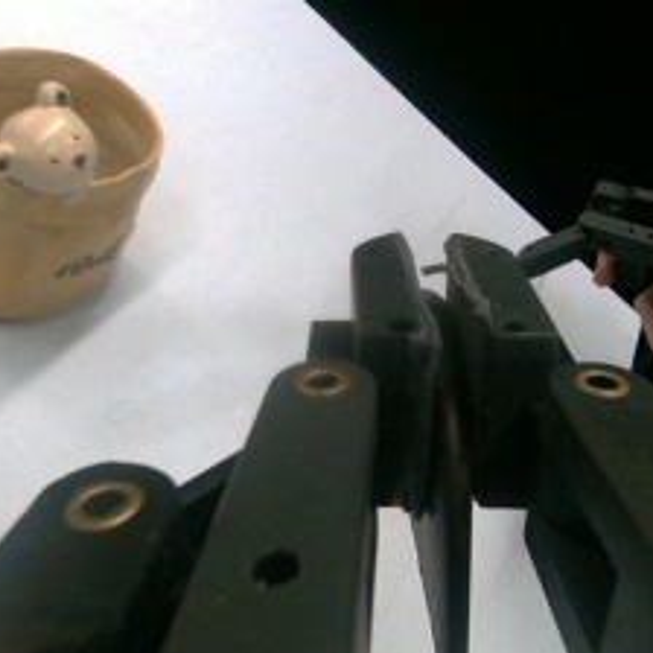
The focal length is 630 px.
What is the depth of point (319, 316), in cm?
36.0
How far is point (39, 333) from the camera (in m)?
0.26
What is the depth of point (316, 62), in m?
0.51
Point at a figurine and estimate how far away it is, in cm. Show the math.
Position in the image: (42, 153)
Edge pixels: (18, 182), (80, 120)
Span in the image = sqrt((80 - 18)**2 + (182 - 120)**2) = 88 px
Real span ~ 2.7 cm
Distance = focal length * real span / span in the image = 630 * 2.7 / 88 = 19.3 cm
